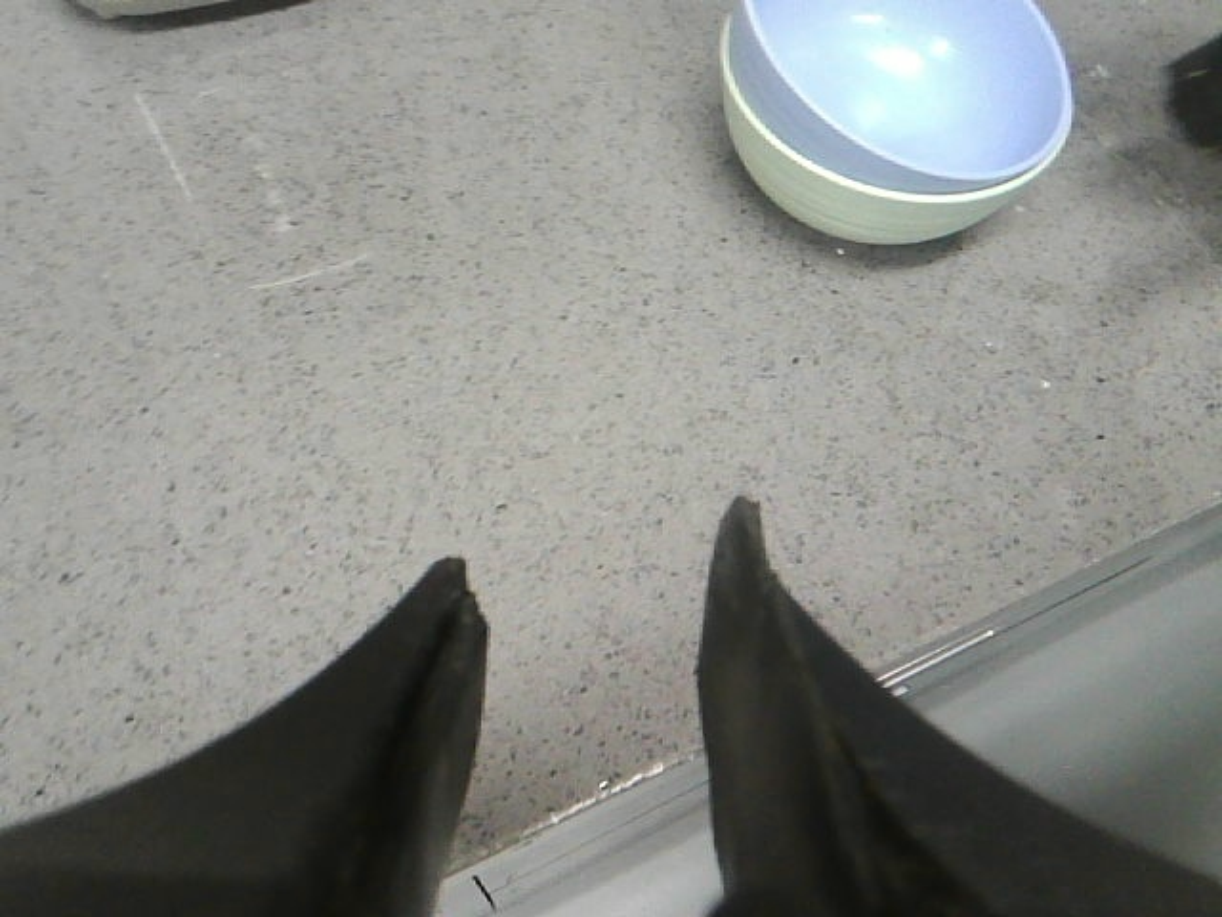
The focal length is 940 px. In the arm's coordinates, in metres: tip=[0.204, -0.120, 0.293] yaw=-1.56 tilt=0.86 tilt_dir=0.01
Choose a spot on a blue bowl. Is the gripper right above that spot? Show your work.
Blue bowl: at (923, 96)
Going straight down, the gripper lands at: (579, 833)
Gap right in the image ≈ 0.137 m
Gap up in the image ≈ 0.295 m
Image right, in the arm's axes = (cos(yaw), sin(yaw)) = (cos(-1.56), sin(-1.56)) = (0.011, -1.000)
Image up, in the arm's axes = (-sin(yaw), cos(yaw)) = (1.000, 0.011)
Move = gap right × image right + gap up × image up = 0.137 × (0.011, -1.000) + 0.295 × (1.000, 0.011) = (0.297, -0.134) m
Goal = tip + move = (0.204, -0.120) + (0.297, -0.134) = (0.501, -0.254) m
Length of the move = √(0.297² + (-0.134)²) = 0.326 m
Lined up (within 0.02 m)? 0.326 ≥ 0.02, so no
